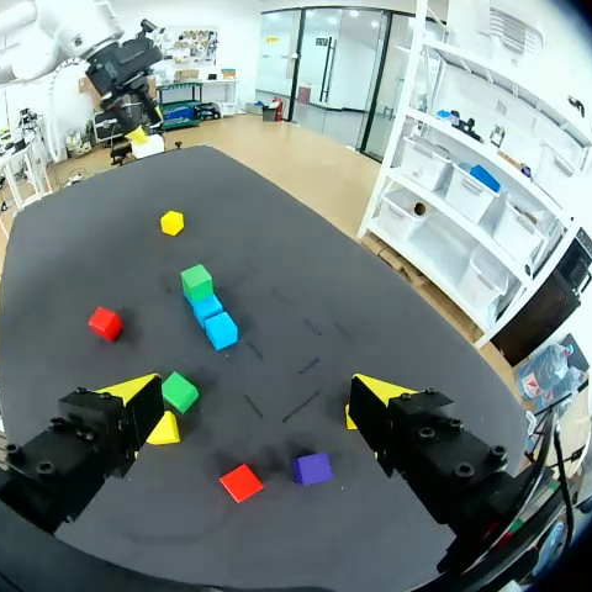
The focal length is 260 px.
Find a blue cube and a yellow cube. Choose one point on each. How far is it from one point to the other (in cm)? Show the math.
Blue cube: pixel (221, 327), depth: about 30.3 cm
Yellow cube: pixel (172, 222), depth: about 43.3 cm
Difference in the image plane: about 19.9 cm
Depth difference = 43.3 - 30.3 = 13.0 cm
Distance = sqrt(difference in the image plane^2 + depth difference^2) = sqrt(19.9^2 + 13.0^2) = 23.8 cm
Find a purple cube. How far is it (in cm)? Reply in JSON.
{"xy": [311, 469], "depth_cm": 20.3}
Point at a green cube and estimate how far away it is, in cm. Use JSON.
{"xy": [179, 391], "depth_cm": 24.5}
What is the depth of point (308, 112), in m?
3.230
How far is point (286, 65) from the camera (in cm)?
282.0
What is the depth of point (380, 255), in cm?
160.0
